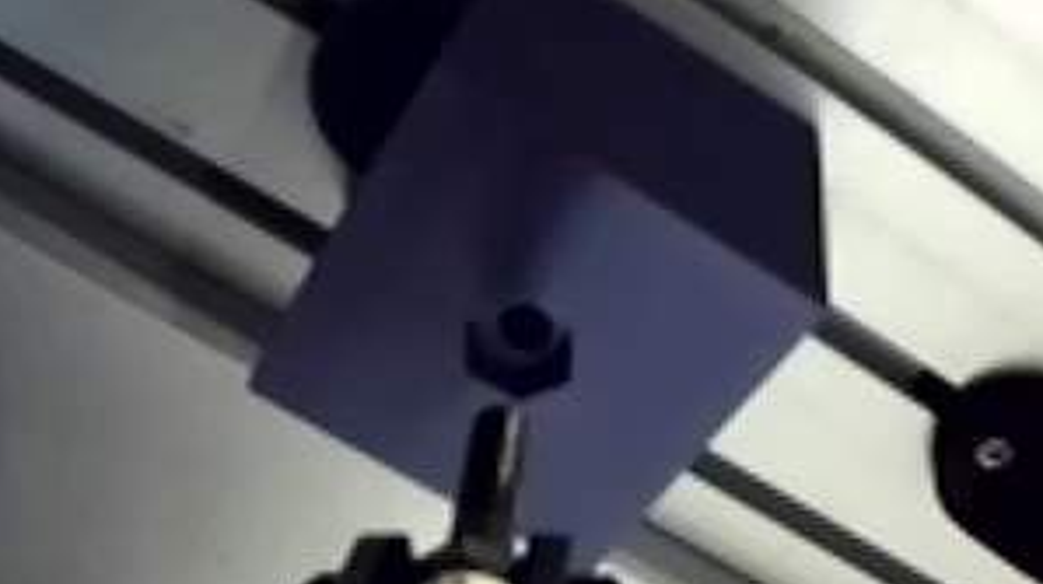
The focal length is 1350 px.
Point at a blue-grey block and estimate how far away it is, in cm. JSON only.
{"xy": [586, 180], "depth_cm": 20.4}
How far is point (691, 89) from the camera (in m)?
0.24
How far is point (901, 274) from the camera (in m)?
0.29
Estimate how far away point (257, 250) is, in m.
0.30
